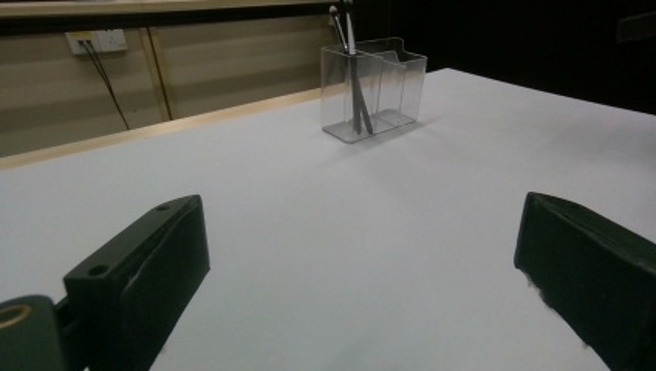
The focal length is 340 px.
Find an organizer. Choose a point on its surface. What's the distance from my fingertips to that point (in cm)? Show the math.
Where the fingertips would meet: at (357, 208), depth ≈ 11.4 cm
Organizer: at (372, 81), depth ≈ 37.4 cm
Forward = object depth − fingertip depth = 37.4 − 11.4 = 26.0 cm
Right of the fingertips ≈ 3.9 cm
Down from the fingertips ≈ -12.4 cm
Distance = √(forward² + right² + down²) = √(26.0² + 3.9² + (-12.4)²) = 29.1 cm
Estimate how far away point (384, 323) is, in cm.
19.7
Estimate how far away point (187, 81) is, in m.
1.458
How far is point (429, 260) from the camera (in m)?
0.242
